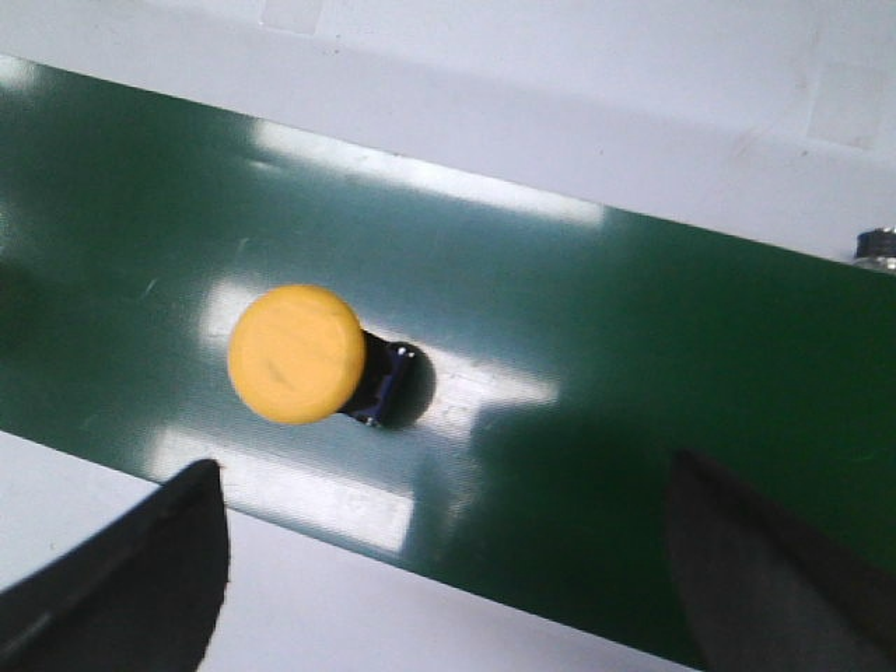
[request] Does the yellow disc stretch wider than 3.6 in? Format: JSON
[reply] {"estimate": false}
